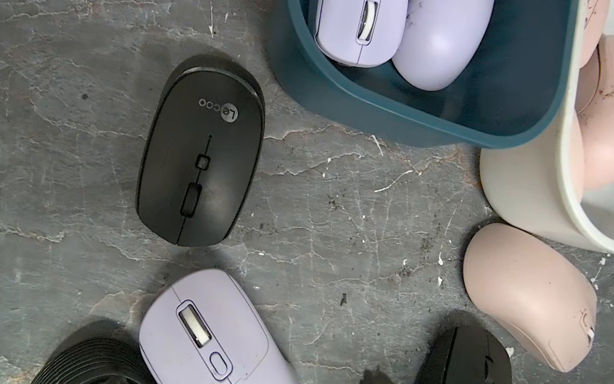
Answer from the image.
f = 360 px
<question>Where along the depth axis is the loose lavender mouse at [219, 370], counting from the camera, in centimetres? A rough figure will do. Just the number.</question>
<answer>17</answer>
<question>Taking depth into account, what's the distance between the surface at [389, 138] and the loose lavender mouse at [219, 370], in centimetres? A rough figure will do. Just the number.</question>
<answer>16</answer>
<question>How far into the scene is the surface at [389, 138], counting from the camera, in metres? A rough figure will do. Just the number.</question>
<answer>0.24</answer>
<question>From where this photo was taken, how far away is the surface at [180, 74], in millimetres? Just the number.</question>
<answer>175</answer>
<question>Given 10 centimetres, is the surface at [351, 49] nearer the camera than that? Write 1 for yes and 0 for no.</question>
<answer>0</answer>
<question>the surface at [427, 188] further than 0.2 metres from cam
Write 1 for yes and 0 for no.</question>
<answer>1</answer>
